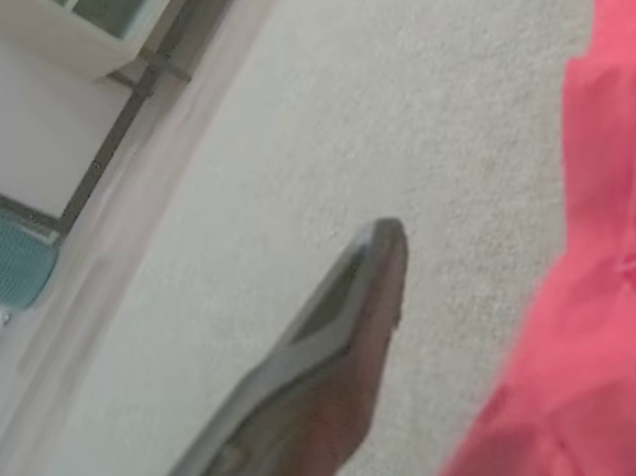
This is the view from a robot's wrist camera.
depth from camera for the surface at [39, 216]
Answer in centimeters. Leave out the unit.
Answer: 227.3
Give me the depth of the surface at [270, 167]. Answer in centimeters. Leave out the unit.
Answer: 32.7
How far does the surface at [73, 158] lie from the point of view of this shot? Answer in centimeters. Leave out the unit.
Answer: 230.9
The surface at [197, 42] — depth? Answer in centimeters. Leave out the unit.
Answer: 226.1
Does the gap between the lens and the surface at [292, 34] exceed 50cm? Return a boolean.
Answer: False
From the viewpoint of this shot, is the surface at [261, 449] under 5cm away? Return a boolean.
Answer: False
